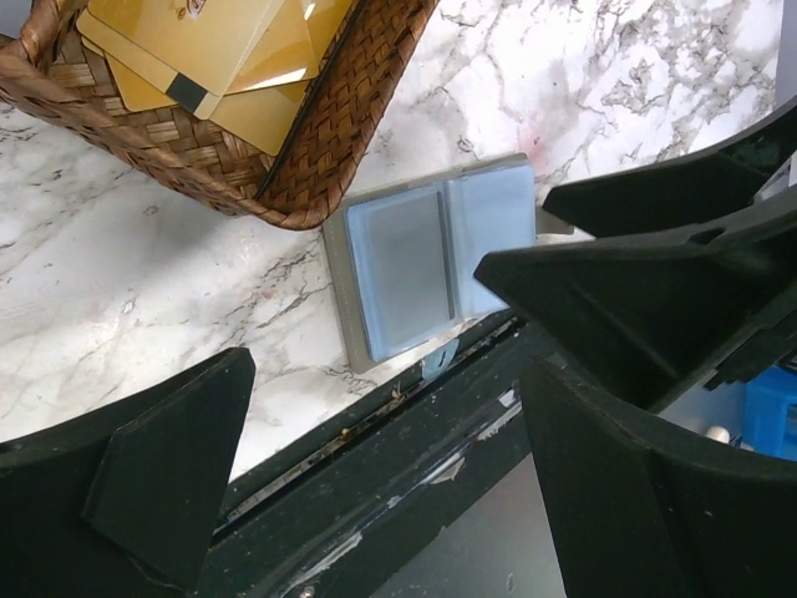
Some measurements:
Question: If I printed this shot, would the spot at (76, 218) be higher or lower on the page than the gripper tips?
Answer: In the shot, the spot at (76, 218) appears higher than the gripper tips.

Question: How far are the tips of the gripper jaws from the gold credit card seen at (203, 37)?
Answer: The fingertips are 15.9 centimetres from the gold credit card seen at (203, 37).

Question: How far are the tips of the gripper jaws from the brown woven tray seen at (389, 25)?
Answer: The fingertips are 14.5 centimetres from the brown woven tray.

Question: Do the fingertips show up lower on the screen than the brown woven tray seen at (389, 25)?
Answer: Yes.

